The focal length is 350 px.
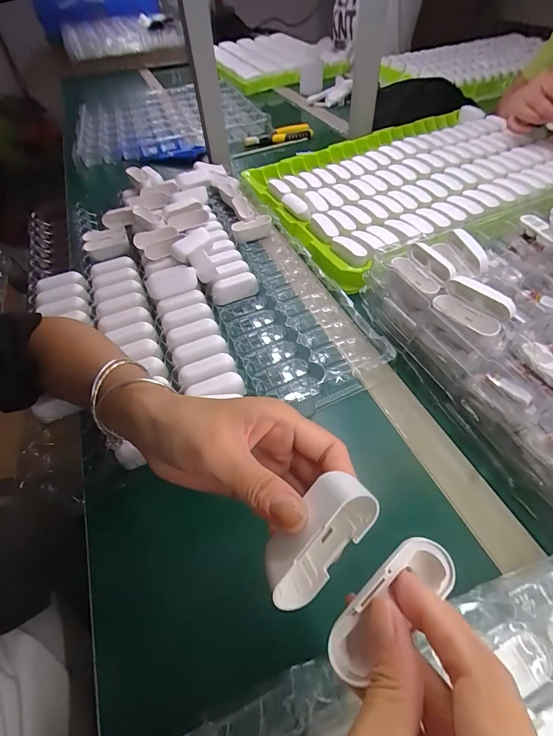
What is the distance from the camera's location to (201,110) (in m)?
0.673

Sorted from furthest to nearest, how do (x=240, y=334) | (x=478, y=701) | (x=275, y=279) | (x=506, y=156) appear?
(x=506, y=156), (x=275, y=279), (x=240, y=334), (x=478, y=701)

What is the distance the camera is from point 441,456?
0.332 meters

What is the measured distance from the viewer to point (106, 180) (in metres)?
0.807

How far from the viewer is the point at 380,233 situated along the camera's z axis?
20.35 inches

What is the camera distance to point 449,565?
0.491 feet

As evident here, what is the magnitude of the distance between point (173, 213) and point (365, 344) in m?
0.384

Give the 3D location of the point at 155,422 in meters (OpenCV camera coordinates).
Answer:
(-0.071, 0.032, 0.207)

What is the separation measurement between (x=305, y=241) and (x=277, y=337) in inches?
7.27

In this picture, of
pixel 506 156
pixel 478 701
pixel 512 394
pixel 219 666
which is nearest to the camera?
pixel 478 701

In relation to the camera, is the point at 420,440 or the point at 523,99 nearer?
the point at 420,440

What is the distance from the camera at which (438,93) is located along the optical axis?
0.789 metres

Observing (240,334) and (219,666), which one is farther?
(240,334)

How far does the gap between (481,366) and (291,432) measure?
234 millimetres

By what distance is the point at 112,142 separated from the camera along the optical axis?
85.4 centimetres

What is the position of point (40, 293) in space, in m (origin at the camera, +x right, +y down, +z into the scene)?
(-0.329, -0.105, 0.487)

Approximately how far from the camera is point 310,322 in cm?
44.5

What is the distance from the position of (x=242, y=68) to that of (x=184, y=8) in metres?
0.946

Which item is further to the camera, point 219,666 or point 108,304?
point 108,304

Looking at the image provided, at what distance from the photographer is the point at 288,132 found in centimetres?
83.1

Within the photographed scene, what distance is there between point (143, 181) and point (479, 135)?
649 mm

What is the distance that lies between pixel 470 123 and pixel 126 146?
2.575 ft

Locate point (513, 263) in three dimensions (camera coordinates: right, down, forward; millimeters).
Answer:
(273, -121, 400)
